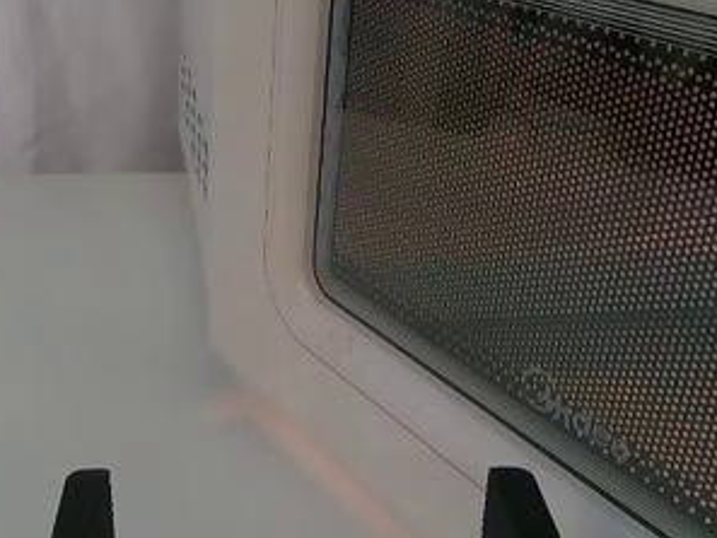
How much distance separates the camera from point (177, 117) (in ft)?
2.18

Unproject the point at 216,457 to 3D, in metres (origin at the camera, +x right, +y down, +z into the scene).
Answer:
(-0.054, 0.071, 0.368)

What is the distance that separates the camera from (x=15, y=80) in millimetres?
631

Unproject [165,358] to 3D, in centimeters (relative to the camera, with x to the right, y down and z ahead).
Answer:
(-8.6, 3.9, 42.4)

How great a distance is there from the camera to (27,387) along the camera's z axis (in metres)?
0.40

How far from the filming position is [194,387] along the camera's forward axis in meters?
0.41

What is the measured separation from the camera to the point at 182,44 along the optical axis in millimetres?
634

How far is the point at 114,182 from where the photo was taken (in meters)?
0.60

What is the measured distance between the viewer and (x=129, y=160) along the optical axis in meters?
0.67

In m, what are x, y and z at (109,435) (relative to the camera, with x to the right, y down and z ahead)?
(-0.097, 0.065, 0.373)

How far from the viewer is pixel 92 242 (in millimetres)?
519

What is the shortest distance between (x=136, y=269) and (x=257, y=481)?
0.584ft

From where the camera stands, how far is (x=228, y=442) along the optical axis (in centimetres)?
37.6

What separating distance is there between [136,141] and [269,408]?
13.23 inches
